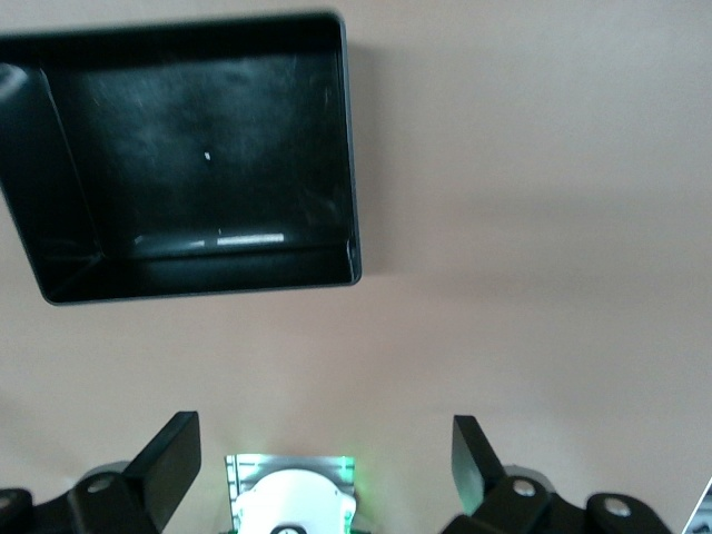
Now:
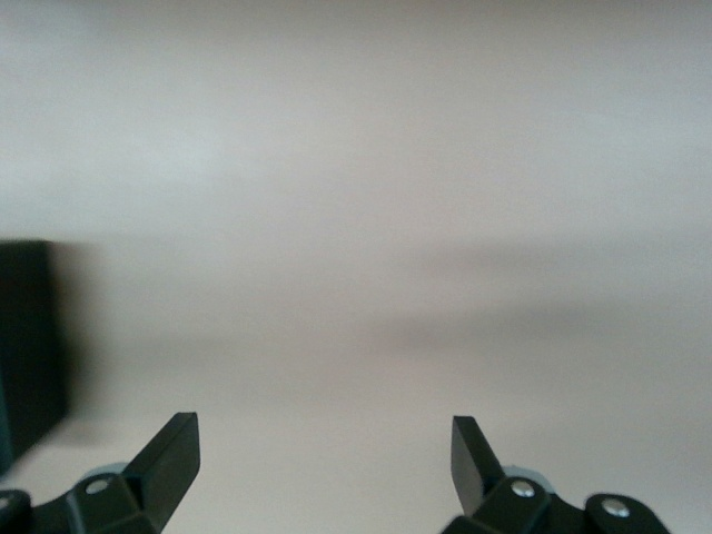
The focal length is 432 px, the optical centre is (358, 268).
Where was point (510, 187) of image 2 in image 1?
out of view
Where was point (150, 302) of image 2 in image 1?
out of view
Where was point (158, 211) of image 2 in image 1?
out of view
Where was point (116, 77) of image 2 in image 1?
out of view
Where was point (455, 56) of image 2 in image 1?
out of view
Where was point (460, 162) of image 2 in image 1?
out of view
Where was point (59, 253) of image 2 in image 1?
out of view
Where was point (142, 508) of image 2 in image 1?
on the gripper
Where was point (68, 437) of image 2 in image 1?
out of view
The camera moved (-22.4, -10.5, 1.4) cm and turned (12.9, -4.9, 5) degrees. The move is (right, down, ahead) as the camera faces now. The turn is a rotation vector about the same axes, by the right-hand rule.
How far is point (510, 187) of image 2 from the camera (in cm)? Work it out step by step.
In image 1: out of view, so can't triangulate
Estimated depth ≈ 45.2 cm
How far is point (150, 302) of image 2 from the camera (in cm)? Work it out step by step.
In image 1: out of view, so can't triangulate
Estimated depth ≈ 48.7 cm
